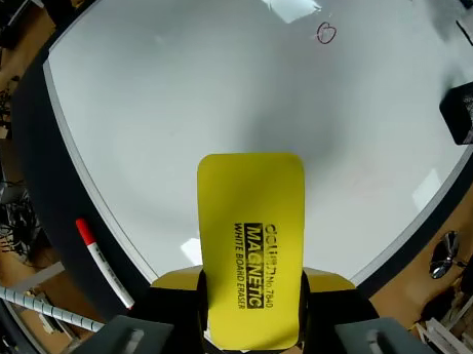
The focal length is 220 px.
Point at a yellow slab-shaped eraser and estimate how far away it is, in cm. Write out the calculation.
Pixel: (251, 194)
Edges: (202, 251), (302, 251)
Span in pixels = 302 - 202 = 100 px
Physical span ≈ 4.3 cm
Distance from the camera = focal length · physical span / span in pixels = 220 · 4.3 / 100 = 9.5 cm
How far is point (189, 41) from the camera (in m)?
0.210
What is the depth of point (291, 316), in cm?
8.6
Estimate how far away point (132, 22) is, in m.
0.207
